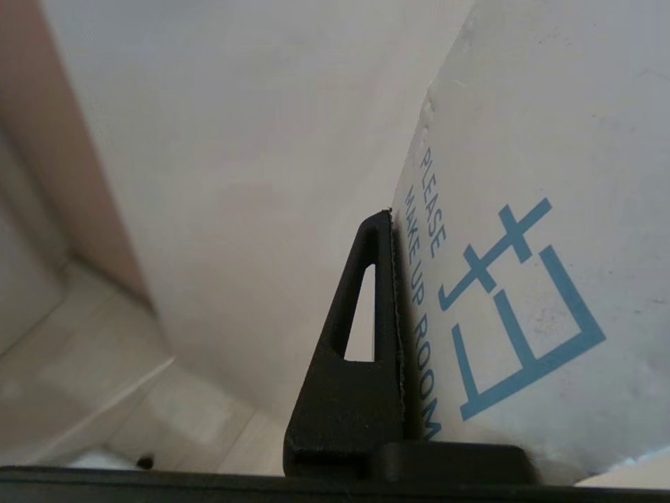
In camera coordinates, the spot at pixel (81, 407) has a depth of 0.908 metres.
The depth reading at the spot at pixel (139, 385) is 0.941 metres.
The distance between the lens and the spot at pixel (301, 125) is 0.260 metres.
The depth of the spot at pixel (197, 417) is 0.929 metres.
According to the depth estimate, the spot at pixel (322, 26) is 0.203 metres from the camera.
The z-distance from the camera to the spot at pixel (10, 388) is 0.906 metres.
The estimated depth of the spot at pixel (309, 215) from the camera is 0.323 metres.
